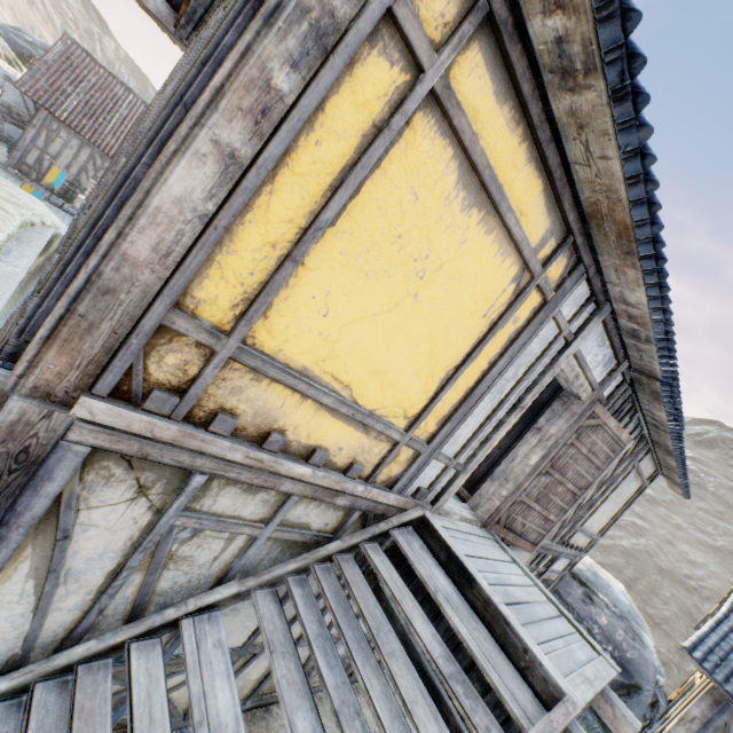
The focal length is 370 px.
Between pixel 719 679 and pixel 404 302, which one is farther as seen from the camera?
pixel 719 679

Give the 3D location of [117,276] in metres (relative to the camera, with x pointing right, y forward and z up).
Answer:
(-1.11, 1.63, 0.40)

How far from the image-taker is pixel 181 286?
1742mm

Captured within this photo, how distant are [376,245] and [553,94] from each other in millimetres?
1271

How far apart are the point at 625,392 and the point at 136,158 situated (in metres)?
6.20

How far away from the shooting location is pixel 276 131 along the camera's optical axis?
1.65m

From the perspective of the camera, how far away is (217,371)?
2035mm

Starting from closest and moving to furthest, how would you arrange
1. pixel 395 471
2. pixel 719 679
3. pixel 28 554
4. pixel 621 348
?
1. pixel 28 554
2. pixel 395 471
3. pixel 621 348
4. pixel 719 679

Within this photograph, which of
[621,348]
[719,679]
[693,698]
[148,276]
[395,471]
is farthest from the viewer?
[693,698]

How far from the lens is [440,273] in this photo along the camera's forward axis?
2541 mm

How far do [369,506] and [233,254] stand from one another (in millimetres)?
2480

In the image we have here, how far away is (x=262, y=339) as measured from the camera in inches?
83.4

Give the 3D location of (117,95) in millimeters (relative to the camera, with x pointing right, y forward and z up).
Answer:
(-11863, 17453, 12899)

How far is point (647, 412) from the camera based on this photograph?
5531mm

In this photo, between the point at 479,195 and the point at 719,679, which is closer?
the point at 479,195

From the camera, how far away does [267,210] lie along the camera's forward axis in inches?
70.9

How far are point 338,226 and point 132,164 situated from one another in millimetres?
983

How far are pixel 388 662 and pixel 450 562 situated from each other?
3.35 ft

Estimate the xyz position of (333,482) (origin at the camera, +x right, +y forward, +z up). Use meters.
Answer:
(-0.26, 2.96, -0.94)

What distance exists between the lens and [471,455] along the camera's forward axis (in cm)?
396

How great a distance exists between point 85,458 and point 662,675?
13848 mm

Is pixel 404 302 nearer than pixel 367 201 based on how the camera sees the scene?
No

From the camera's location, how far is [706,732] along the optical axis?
6840mm
